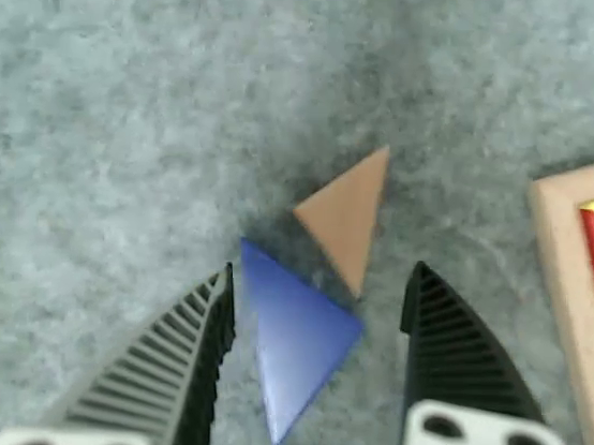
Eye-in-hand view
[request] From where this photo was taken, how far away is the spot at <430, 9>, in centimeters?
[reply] Roughly 14.1 centimeters.
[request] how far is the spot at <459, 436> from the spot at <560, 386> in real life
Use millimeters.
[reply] Roughly 99 millimeters.
